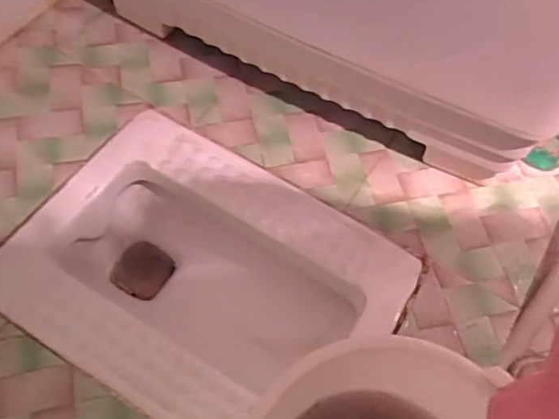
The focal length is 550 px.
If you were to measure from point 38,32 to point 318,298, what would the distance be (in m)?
0.71

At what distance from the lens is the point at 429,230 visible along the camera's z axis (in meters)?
0.84

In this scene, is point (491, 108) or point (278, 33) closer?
point (491, 108)

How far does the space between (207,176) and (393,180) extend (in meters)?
0.30

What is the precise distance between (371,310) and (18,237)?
0.53m

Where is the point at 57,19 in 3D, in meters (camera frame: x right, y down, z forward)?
(-0.415, -0.355, 1.047)

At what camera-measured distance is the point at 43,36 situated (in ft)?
3.36

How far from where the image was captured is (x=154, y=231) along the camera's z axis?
1.00 metres

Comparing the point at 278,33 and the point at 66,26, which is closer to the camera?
the point at 278,33

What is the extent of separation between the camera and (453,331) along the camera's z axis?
766mm

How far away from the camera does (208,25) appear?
0.88 m

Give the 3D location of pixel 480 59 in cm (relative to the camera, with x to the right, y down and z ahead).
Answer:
(22.7, -16.9, 61.9)

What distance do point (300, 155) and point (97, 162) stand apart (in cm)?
32.7

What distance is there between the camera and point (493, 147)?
779 millimetres

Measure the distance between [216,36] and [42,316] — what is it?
0.51 metres

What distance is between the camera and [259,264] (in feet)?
2.85

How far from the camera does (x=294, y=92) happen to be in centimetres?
93.7

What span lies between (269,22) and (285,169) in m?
0.23

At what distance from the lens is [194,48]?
3.288 feet

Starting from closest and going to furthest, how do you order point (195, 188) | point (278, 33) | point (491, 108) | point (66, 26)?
1. point (491, 108)
2. point (278, 33)
3. point (195, 188)
4. point (66, 26)

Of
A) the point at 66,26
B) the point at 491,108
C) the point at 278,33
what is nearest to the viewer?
the point at 491,108

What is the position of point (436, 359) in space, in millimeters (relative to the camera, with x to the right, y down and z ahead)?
(158, 151, 541)

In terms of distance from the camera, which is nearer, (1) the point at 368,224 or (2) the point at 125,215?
(1) the point at 368,224
